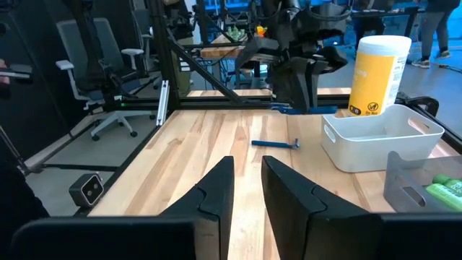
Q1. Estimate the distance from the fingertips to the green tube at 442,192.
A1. ~0.424 m

